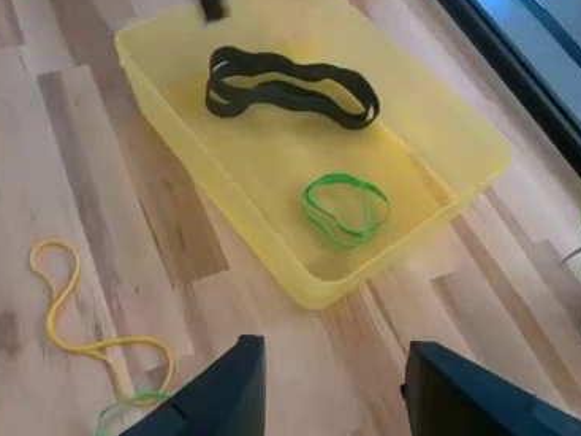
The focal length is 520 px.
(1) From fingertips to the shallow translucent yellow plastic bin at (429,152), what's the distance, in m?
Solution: about 0.352 metres
